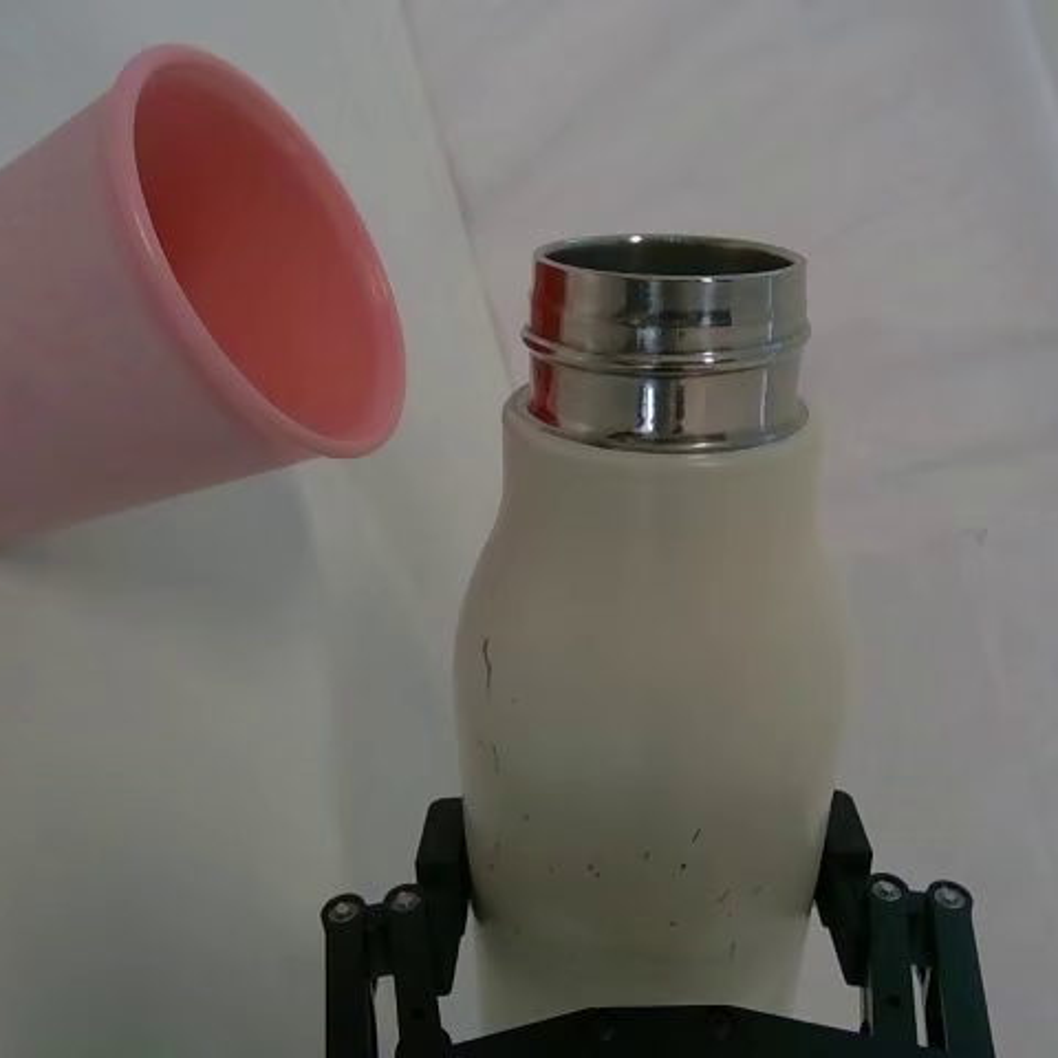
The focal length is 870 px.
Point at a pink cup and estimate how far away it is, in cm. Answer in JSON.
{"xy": [146, 318], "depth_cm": 11.4}
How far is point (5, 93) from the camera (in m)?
0.20
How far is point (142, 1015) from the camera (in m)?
0.17
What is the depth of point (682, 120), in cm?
44.3
